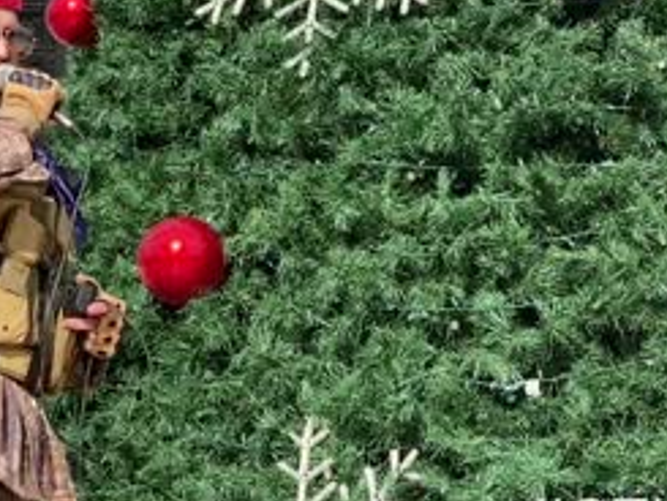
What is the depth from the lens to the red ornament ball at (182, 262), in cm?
575.8
